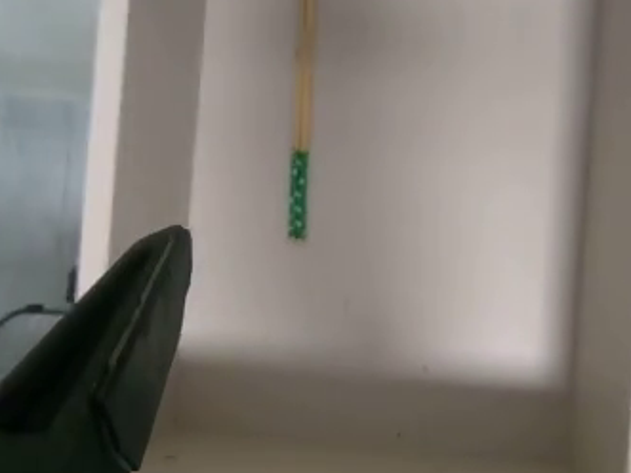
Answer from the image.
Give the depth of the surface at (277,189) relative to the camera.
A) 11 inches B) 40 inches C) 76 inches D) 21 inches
D
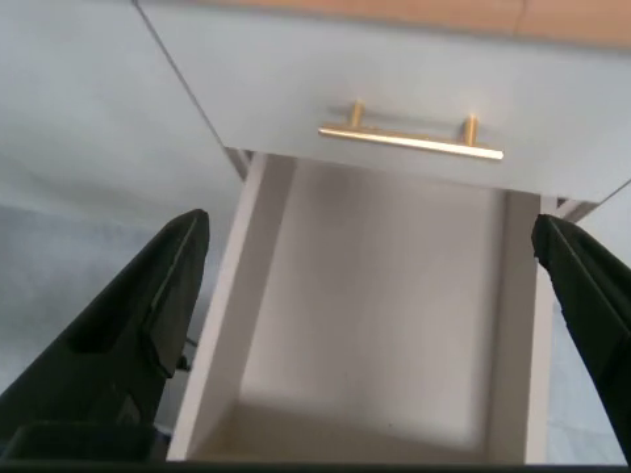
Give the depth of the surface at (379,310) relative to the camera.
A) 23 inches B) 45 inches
A
